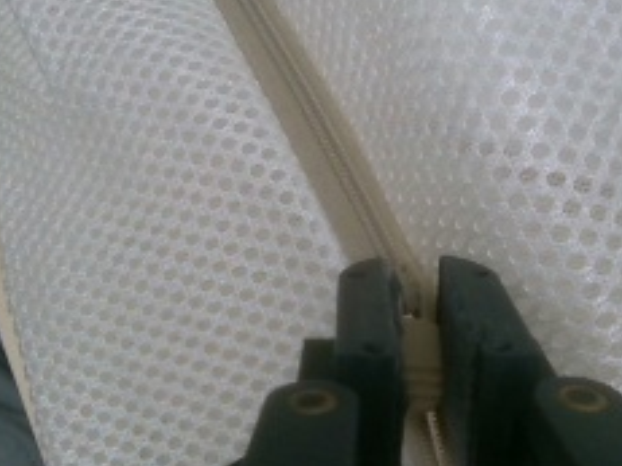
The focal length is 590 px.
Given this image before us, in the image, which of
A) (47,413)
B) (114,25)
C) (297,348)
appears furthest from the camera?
(114,25)

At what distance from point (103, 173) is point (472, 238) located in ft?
0.27

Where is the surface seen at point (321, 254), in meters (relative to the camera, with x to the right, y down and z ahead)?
(0.002, 0.004, 0.112)

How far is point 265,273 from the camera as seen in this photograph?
114mm

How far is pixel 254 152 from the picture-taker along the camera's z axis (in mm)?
123

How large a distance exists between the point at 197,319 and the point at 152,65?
0.199 ft

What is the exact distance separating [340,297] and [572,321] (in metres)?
0.04

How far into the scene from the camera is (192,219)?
0.12 m

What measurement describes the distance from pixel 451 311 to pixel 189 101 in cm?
7.6

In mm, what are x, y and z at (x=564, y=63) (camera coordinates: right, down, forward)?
(53, -35, 120)

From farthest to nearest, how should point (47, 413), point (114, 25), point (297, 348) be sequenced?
point (114, 25) > point (47, 413) > point (297, 348)

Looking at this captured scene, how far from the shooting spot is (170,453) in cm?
10.3

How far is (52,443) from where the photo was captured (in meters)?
0.12

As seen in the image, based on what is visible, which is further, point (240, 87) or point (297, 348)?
point (240, 87)

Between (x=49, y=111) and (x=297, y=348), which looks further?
(x=49, y=111)

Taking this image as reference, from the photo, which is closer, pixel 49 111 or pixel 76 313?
pixel 76 313

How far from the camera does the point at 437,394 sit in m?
0.09

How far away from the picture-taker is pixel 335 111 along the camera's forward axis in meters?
0.14

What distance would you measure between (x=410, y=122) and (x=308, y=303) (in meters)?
0.04

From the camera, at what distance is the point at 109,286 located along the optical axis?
0.13 metres

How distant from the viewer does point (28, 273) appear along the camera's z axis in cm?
14.6

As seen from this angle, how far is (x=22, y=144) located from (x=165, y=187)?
59mm

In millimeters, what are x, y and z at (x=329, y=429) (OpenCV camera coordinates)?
(2, 22, 64)
